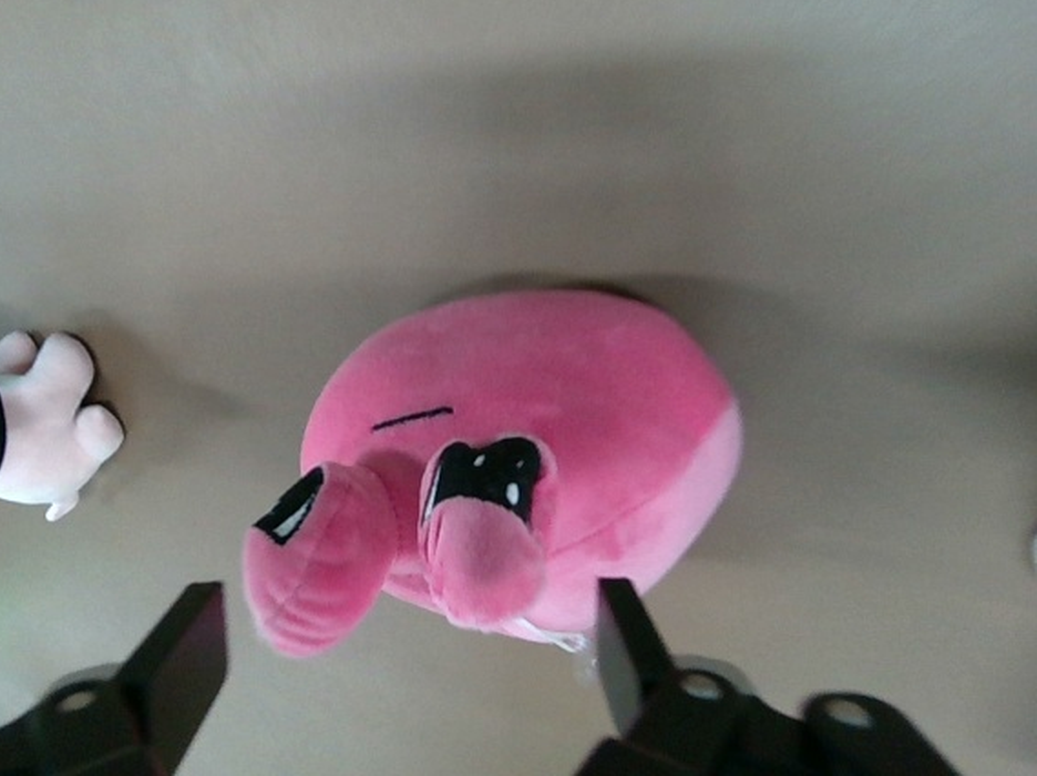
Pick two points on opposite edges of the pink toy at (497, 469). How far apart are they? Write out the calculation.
Physical size ≈ 16.7 cm
Endpoints: (303, 476), (737, 461)
Apparent size = √((737 - 303)² + (476 - 461)²) = 434 px
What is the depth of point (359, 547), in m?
0.229
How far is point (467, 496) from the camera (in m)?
0.199
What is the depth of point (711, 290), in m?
0.318
